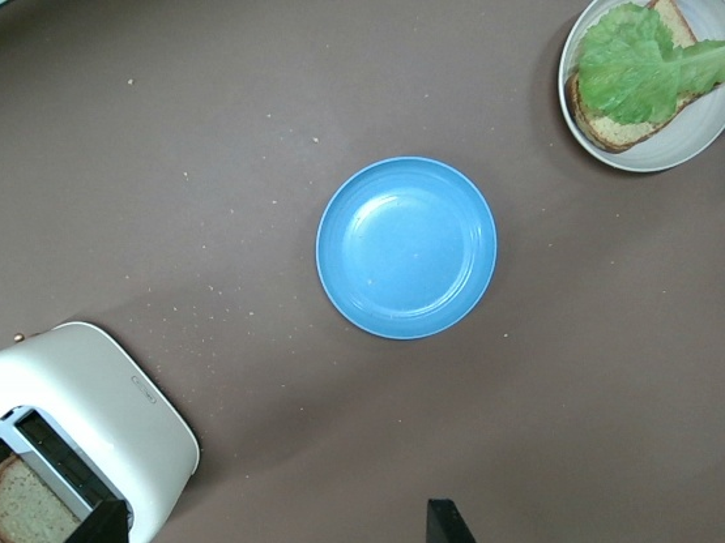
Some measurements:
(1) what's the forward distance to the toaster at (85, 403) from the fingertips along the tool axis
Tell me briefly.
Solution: The toaster at (85, 403): 28.4 centimeters.
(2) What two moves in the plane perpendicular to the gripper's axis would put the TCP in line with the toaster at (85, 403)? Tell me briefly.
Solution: It's 19.2 centimeters left and 3.9 centimeters down.
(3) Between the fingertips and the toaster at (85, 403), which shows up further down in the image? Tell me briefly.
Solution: In the image, the fingertips appear further down.
